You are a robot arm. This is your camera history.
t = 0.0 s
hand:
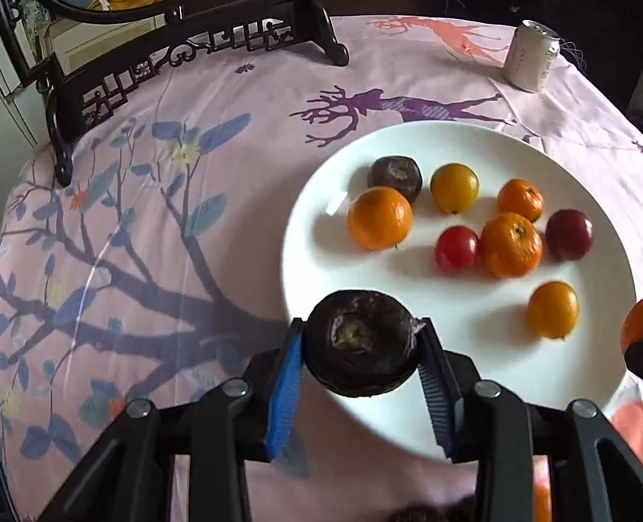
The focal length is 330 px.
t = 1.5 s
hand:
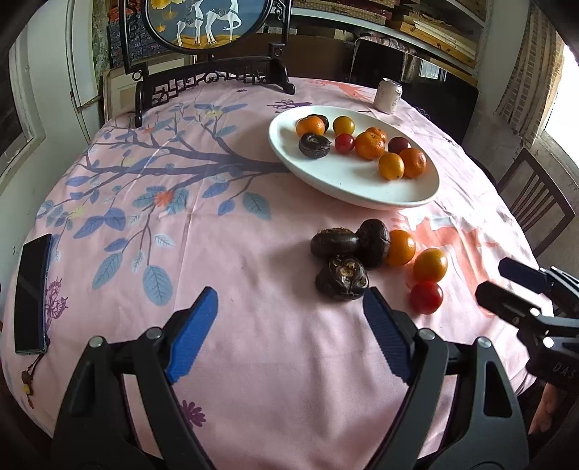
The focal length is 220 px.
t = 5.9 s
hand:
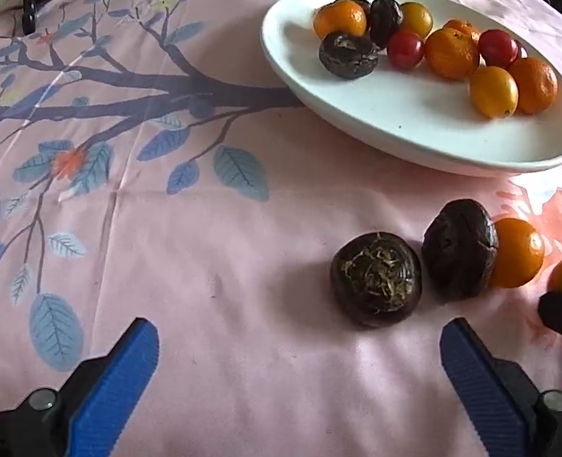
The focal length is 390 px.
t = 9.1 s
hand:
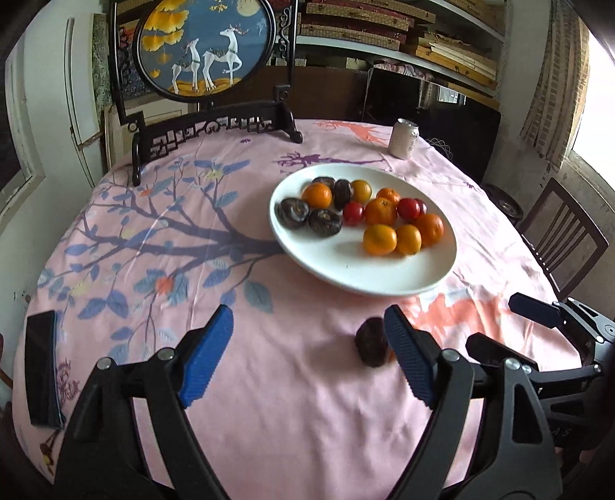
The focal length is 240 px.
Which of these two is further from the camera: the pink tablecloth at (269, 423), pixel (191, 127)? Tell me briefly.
Pixel (191, 127) is deeper.
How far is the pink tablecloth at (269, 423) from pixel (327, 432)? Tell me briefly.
Looks like 4.8 cm.
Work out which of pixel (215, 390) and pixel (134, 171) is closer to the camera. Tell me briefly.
Pretty sure it's pixel (215, 390).
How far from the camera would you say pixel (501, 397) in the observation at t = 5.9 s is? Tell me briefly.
About 7.4 cm from the camera.
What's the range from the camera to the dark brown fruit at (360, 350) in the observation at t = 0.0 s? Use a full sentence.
The camera is 10.8 cm from the dark brown fruit at (360, 350) in the observation at t = 0.0 s.
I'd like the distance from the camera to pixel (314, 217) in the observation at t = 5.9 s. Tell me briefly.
Approximately 19.7 cm.
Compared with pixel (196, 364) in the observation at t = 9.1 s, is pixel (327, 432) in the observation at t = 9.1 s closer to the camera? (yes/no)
no
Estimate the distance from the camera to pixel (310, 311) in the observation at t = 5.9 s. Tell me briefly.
The depth is 16.8 cm.
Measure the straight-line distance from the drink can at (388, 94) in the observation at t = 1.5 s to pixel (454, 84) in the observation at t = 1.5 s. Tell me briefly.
About 126.2 cm, straight-line.
